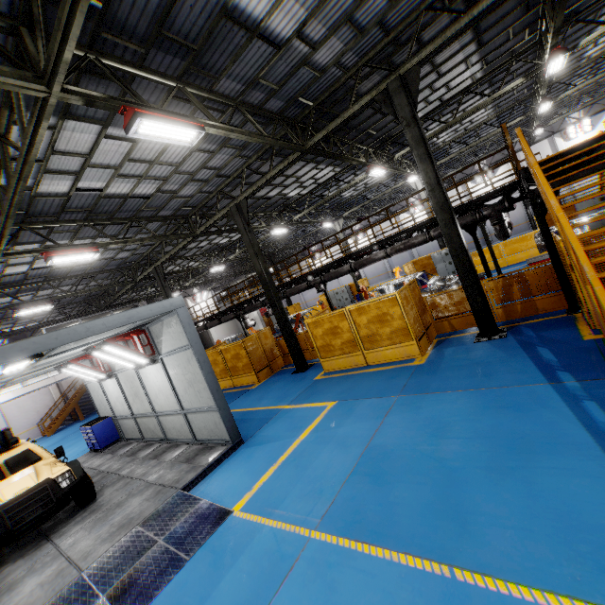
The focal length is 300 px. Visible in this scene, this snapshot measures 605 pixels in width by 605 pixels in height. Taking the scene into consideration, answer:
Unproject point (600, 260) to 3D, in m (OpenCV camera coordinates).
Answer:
(5.10, -0.72, 5.17)

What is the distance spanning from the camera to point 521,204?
31734 millimetres

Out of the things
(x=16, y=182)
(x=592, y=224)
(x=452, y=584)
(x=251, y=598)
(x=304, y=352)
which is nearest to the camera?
(x=452, y=584)

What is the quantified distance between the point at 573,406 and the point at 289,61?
9.94 meters

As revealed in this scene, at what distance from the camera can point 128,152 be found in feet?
29.5

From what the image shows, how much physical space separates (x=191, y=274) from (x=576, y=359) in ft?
94.4

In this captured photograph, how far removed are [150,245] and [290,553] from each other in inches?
686

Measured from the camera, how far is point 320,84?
376 inches

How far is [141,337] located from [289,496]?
23.1 ft

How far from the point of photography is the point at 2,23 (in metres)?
4.69

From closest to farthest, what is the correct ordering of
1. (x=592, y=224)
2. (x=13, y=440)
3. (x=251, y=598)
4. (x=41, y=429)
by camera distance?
(x=251, y=598) → (x=13, y=440) → (x=592, y=224) → (x=41, y=429)

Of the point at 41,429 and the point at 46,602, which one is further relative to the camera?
the point at 41,429

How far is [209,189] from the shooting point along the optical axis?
45.0 feet

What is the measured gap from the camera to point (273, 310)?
13680 millimetres

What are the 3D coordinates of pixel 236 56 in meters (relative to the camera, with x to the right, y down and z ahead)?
(-1.55, -5.82, 7.14)

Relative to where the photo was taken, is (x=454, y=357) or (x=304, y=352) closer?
(x=454, y=357)

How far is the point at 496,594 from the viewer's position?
294 cm

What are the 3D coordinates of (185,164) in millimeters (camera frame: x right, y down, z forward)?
(-4236, -4991, 10977)

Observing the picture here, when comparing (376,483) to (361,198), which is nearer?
(376,483)

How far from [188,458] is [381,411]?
559 cm

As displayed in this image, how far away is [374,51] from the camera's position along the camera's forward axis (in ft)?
29.0

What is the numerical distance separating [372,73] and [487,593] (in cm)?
1249

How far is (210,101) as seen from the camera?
8359mm
